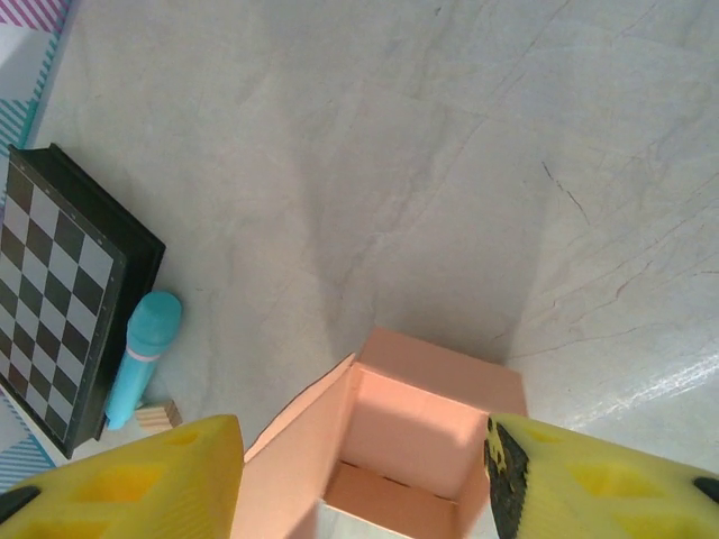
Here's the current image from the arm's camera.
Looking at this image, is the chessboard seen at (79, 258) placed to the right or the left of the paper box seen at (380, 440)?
Left.
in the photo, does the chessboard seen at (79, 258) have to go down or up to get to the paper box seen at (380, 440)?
Down.
